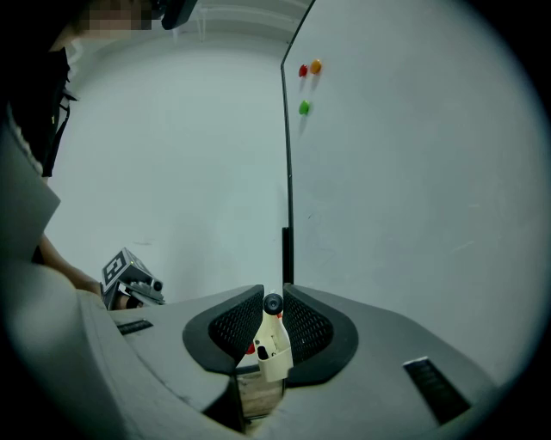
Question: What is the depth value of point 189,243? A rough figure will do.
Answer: 23 inches

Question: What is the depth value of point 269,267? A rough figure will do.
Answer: 28 inches

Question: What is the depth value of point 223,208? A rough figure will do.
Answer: 25 inches

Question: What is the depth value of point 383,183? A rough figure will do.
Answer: 3 inches

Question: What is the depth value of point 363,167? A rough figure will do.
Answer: 4 inches

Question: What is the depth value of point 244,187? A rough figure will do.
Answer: 27 inches

